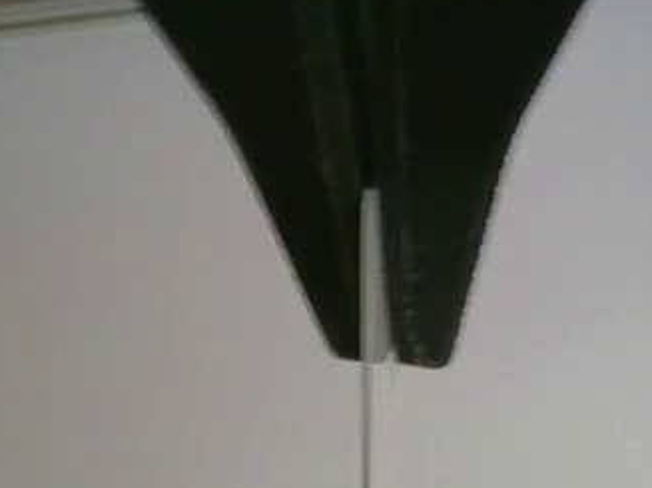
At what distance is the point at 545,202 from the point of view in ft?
1.94

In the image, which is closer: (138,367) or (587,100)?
(138,367)

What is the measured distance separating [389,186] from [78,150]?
0.60m

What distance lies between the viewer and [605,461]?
511 millimetres

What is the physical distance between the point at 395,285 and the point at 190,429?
490 millimetres

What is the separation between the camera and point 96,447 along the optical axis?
0.53 metres

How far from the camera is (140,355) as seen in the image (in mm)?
555

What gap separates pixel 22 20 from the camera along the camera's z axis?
25.94 inches

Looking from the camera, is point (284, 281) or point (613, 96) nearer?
point (284, 281)

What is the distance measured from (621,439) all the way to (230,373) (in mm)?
272

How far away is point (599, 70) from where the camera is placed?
637mm

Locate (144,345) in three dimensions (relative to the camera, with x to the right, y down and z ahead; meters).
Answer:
(-0.128, 0.072, 0.558)

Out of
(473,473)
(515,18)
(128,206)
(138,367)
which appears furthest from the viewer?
(128,206)

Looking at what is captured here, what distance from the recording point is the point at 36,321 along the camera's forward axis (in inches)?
22.29

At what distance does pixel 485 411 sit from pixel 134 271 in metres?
0.27

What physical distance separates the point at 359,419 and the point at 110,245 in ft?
0.73

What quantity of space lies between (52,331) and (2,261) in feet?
0.22

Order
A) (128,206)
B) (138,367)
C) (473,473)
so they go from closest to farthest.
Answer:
(473,473)
(138,367)
(128,206)

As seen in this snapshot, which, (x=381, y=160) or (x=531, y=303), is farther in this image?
(x=531, y=303)

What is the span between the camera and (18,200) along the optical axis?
1.980 ft

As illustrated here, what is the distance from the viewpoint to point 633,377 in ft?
1.75

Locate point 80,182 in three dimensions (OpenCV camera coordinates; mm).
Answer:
(-186, -46, 610)

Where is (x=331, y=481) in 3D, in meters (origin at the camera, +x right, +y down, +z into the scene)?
(0.004, 0.160, 0.520)
